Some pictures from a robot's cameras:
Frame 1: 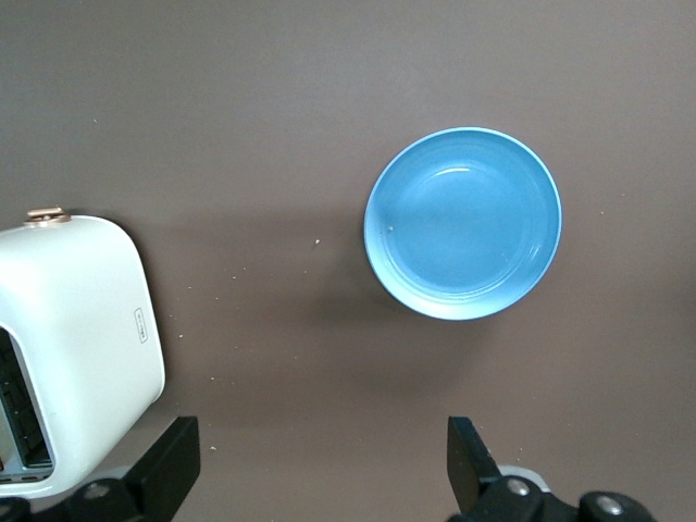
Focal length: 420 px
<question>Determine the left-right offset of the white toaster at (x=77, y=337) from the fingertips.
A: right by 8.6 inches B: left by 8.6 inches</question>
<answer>B</answer>
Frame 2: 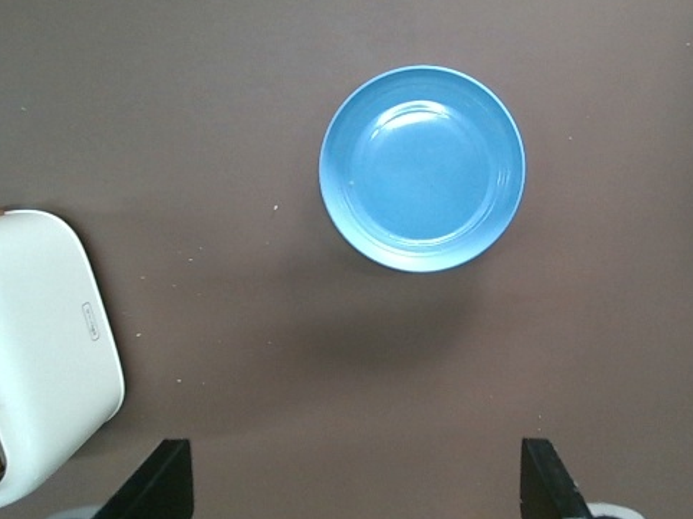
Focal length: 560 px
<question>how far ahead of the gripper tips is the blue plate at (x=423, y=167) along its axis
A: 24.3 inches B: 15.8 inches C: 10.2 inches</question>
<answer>B</answer>
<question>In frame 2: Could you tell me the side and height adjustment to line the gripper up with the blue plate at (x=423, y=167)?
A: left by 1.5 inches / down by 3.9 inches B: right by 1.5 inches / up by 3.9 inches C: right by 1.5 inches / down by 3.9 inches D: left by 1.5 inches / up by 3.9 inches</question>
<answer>B</answer>
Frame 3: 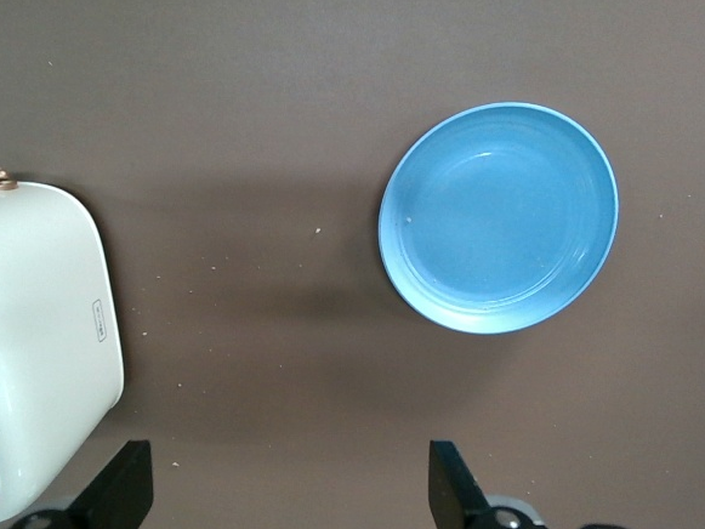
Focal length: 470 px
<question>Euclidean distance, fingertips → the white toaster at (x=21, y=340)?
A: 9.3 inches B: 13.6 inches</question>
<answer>A</answer>
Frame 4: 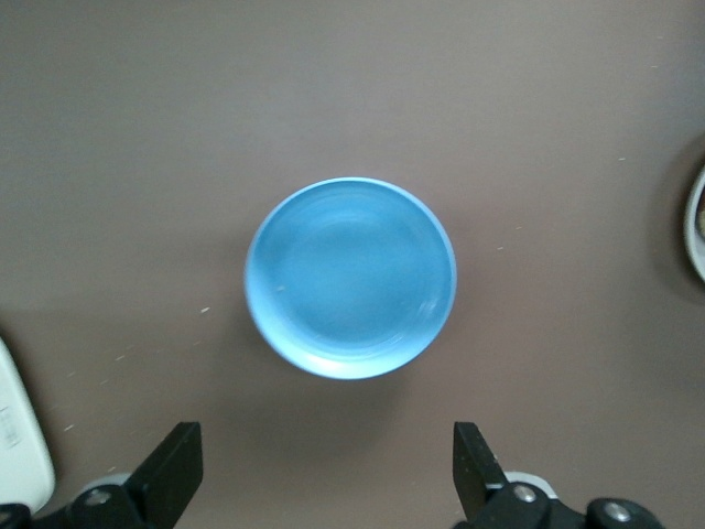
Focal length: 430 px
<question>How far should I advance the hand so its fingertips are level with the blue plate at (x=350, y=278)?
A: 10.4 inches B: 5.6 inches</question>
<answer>A</answer>
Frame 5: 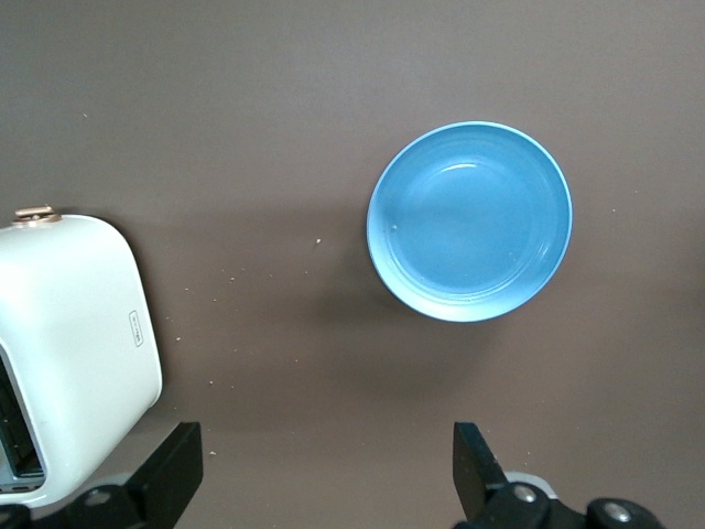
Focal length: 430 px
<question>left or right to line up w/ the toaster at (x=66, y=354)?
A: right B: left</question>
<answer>B</answer>
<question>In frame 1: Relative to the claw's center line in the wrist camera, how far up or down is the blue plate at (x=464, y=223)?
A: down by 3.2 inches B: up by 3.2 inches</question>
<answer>B</answer>
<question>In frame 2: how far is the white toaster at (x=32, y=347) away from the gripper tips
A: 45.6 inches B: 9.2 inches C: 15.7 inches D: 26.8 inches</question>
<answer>C</answer>
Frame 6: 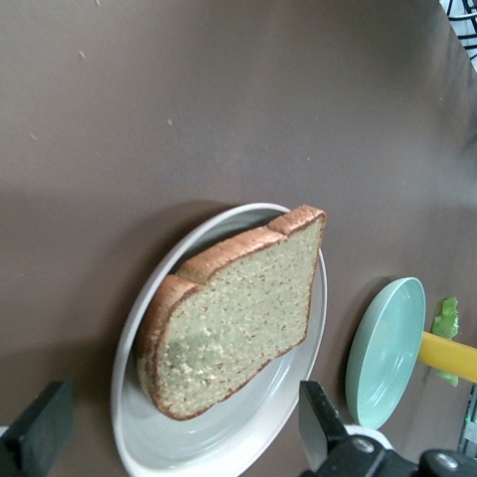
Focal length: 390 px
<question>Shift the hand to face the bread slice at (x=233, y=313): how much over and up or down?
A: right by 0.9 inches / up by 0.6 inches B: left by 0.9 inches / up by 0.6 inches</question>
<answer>A</answer>
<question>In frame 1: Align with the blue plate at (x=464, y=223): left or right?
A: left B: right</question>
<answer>B</answer>
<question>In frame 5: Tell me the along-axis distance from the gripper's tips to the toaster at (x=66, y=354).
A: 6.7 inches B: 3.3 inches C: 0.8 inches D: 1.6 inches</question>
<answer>A</answer>
